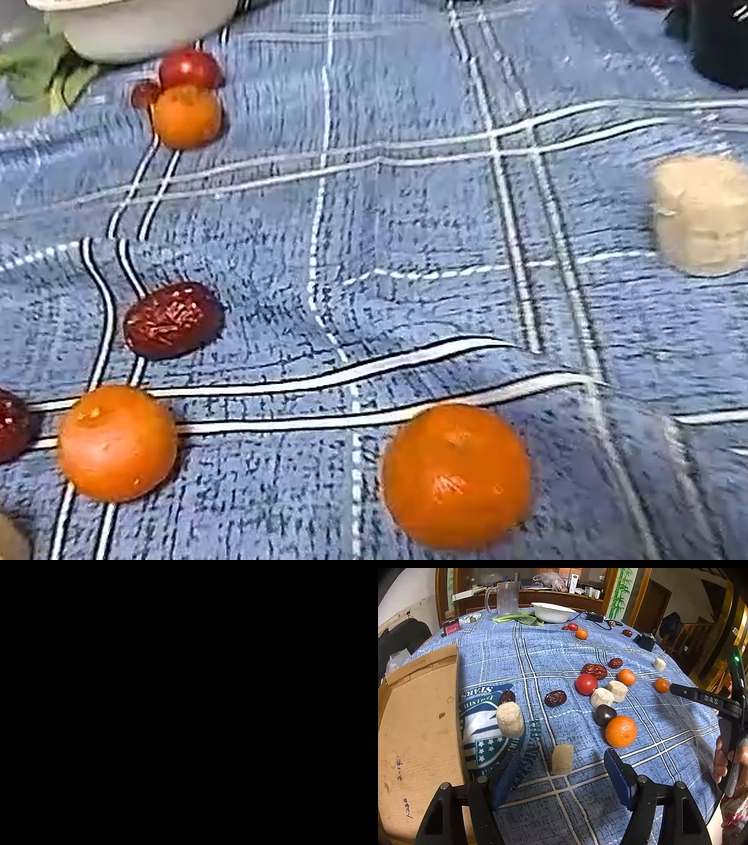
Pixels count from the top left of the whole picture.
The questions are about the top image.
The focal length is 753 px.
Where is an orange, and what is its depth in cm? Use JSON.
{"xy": [456, 474], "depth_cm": 16.0}
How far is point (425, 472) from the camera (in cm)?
16.2
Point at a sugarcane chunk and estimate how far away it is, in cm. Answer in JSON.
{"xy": [704, 211], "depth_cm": 20.9}
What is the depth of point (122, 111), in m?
0.342
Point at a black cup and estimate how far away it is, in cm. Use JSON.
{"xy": [747, 26], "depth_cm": 28.2}
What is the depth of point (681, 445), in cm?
15.6
